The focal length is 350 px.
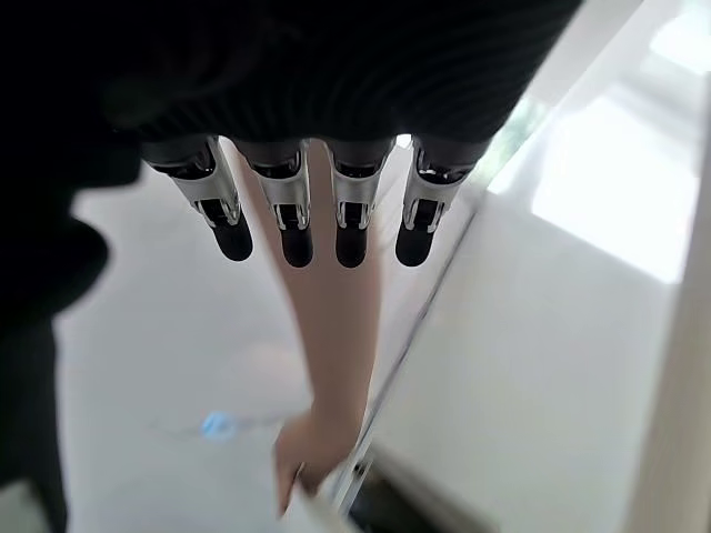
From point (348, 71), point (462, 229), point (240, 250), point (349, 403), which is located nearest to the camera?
point (348, 71)

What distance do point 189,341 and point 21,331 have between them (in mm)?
564

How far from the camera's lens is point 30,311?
2.93 inches

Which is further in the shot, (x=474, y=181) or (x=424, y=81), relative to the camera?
(x=474, y=181)

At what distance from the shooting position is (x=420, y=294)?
28.86 inches

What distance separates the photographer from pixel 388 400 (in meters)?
0.651

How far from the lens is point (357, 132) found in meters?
0.063

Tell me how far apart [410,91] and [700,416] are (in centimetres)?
22.5

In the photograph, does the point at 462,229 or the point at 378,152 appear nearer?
the point at 378,152

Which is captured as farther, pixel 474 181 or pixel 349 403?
pixel 474 181

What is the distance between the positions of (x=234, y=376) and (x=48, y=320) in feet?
1.821

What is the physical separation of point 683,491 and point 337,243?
7.99 inches

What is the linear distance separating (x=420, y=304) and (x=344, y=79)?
701mm

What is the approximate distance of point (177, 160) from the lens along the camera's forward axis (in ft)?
0.265

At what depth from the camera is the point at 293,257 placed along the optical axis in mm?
153

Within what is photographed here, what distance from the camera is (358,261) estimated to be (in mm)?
157

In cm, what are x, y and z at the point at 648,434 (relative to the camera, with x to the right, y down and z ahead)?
(15.2, 7.4, 17.2)

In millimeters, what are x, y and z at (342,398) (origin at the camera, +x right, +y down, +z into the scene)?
(3, 97, 298)

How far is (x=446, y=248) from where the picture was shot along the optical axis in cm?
75.7

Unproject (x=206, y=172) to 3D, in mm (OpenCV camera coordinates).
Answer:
(-36, -31, 96)

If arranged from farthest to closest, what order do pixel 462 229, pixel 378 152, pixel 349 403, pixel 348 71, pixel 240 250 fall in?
pixel 462 229
pixel 349 403
pixel 240 250
pixel 378 152
pixel 348 71

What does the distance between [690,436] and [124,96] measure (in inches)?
10.10

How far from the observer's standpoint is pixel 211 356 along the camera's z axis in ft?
1.982
